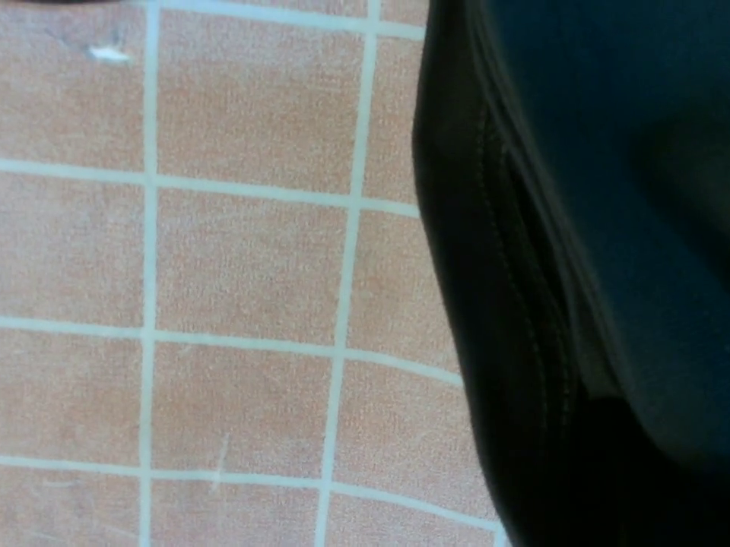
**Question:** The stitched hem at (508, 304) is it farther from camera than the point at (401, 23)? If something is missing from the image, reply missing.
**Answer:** No.

